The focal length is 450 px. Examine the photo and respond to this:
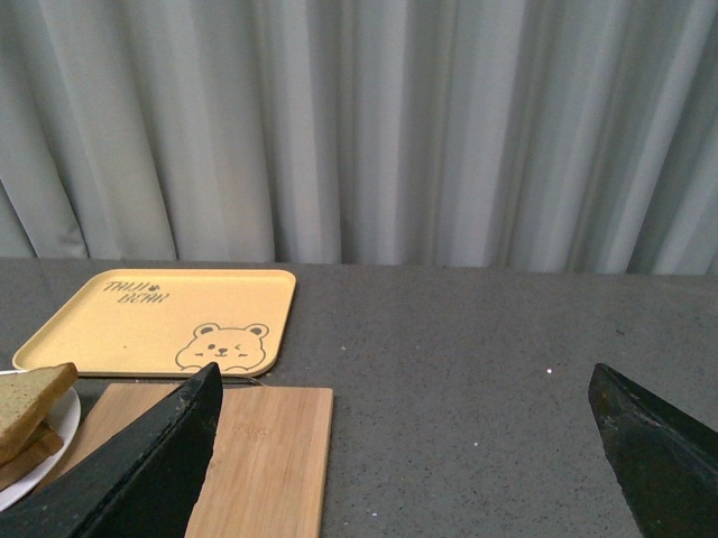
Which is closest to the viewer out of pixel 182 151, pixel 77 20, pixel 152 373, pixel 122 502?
pixel 122 502

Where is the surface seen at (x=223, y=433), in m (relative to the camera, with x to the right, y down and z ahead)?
(-0.126, 0.147, 0.412)

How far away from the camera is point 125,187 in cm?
66.4

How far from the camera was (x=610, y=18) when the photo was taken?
545 mm

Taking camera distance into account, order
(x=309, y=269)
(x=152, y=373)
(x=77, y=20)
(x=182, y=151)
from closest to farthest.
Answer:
1. (x=152, y=373)
2. (x=77, y=20)
3. (x=182, y=151)
4. (x=309, y=269)

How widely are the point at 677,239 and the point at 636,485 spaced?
0.749m

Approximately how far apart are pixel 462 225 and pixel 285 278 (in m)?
0.291

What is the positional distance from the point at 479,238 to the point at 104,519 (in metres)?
0.694

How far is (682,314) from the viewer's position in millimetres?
611

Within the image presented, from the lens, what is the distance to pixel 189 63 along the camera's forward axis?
0.574 meters

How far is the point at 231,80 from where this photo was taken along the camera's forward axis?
0.590 m

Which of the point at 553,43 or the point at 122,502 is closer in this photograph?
the point at 122,502

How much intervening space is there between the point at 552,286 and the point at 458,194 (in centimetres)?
20.0

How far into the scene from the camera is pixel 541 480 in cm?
39.1

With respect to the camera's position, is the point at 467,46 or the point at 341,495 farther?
the point at 467,46

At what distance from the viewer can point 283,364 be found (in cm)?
52.1

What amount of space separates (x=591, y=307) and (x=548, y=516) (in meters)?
0.351

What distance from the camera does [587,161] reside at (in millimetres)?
642

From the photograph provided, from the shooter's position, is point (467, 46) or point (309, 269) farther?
point (309, 269)

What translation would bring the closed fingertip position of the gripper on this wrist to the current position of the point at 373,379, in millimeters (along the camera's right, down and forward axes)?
(7, 95, 400)

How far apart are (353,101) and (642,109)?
0.404m

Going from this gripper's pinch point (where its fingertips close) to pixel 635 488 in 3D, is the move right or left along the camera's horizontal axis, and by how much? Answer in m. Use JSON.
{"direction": "right", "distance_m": 0.045}

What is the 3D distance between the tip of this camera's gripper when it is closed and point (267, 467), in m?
0.324

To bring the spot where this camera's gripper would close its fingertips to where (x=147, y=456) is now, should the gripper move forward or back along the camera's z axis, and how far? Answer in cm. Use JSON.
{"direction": "back", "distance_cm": 3.0}

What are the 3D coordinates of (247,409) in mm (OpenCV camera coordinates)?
(-110, 133, 438)

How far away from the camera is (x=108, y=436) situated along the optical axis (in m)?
0.419

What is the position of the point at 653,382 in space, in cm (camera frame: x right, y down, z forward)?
(33.0, 12.2, 49.7)
